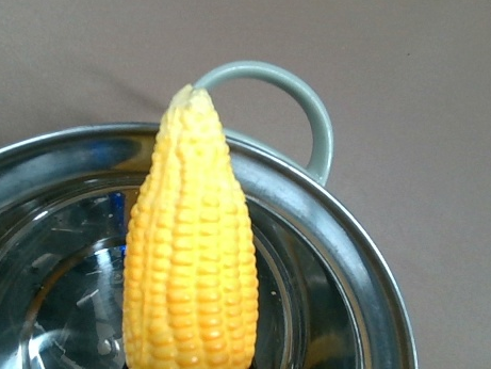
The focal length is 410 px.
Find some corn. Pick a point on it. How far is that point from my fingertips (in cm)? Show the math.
Where the fingertips would meet: at (192, 367), depth ≈ 16.4 cm
Corn: at (190, 300), depth ≈ 12.5 cm
Forward = object depth − fingertip depth = 12.5 − 16.4 = -3.9 cm
Right of the fingertips ≈ 0.2 cm
Down from the fingertips ≈ -3.5 cm
Total distance = √(forward² + right² + down²) = √((-3.9)² + 0.2² + (-3.5)²) = 5.2 cm
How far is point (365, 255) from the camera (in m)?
0.17
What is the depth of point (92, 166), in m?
0.15
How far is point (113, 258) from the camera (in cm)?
24.9
